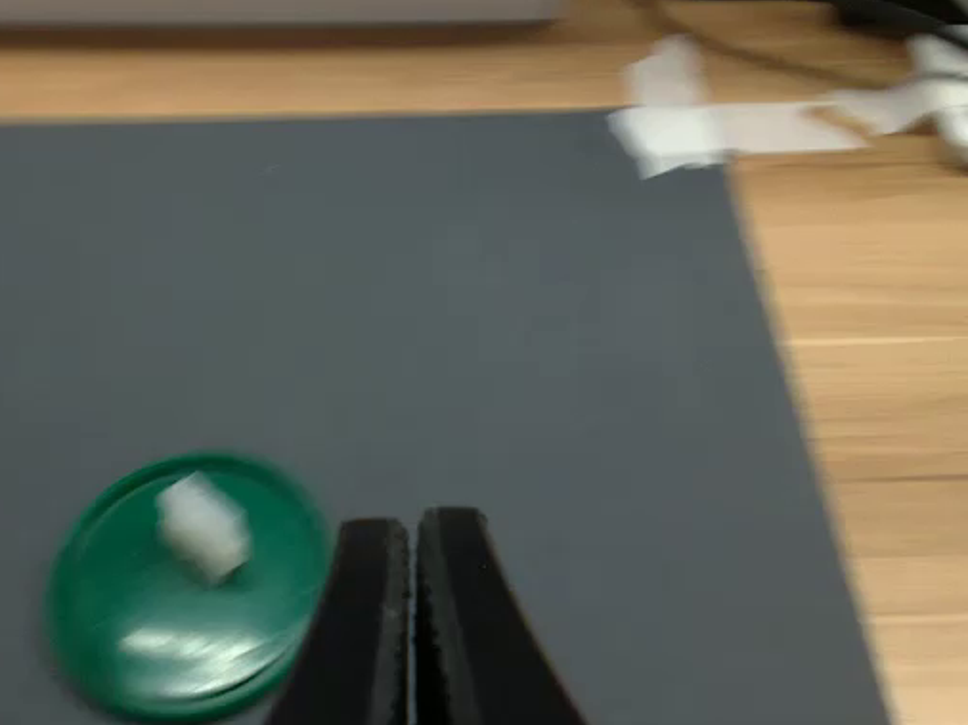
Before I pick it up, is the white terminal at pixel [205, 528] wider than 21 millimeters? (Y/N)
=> Y.
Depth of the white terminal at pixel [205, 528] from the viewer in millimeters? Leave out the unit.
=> 353
